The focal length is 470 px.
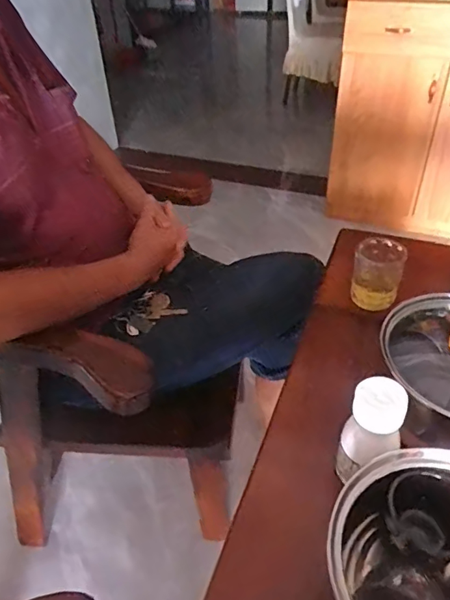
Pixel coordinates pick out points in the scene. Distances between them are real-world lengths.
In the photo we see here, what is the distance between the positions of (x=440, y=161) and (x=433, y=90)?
27.0 centimetres

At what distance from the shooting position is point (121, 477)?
124.8cm

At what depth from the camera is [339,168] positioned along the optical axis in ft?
6.82

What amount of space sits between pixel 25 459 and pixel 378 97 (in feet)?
5.67

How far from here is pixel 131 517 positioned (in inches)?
48.32

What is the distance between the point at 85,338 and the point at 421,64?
5.361 ft

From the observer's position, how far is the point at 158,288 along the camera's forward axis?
2.618ft

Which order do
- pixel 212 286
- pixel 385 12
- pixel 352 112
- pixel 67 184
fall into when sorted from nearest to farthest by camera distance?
pixel 67 184, pixel 212 286, pixel 385 12, pixel 352 112

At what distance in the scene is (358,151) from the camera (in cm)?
199.6

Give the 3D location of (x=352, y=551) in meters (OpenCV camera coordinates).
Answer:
(0.099, 0.195, 0.367)

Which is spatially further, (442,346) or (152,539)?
(152,539)

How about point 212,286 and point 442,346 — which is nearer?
point 442,346

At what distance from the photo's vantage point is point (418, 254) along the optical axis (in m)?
0.72

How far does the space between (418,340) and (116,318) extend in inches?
18.36

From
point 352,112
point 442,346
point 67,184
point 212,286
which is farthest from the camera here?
point 352,112

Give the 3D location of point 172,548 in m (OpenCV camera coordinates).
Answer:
(-0.132, 0.627, 1.193)

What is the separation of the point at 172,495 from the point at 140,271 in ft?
2.37

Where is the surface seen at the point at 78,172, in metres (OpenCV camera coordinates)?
(-0.239, -0.209, 0.772)

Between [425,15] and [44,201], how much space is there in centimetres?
152.3

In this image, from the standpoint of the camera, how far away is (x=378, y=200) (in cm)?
207.1

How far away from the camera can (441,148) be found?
72.19 inches

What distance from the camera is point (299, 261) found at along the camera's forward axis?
0.84 metres

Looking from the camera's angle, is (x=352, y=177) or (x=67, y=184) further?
(x=352, y=177)
